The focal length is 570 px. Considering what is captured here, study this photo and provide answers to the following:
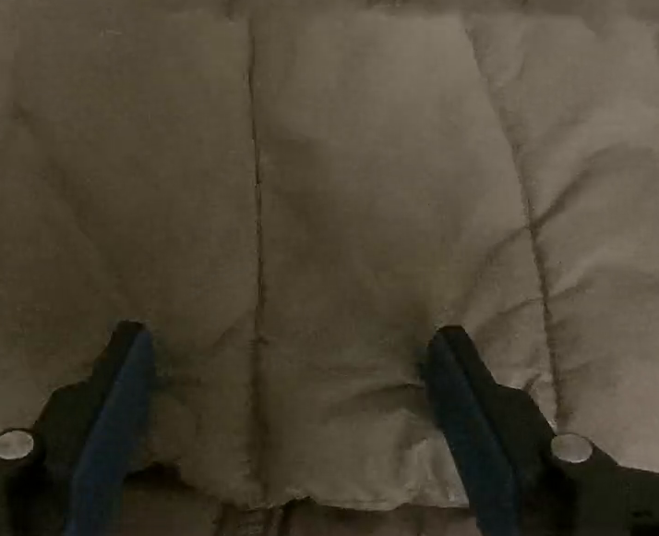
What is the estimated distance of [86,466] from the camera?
2.94 inches

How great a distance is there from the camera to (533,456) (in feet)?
0.256

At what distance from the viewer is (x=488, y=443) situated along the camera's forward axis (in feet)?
0.275

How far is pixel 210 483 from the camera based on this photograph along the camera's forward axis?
11.2cm

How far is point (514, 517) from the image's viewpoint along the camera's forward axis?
0.070 meters

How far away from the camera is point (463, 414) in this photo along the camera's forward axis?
9.6 centimetres

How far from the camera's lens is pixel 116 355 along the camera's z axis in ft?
0.322

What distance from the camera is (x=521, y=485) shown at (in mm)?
73

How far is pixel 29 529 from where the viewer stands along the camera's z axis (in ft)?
0.203
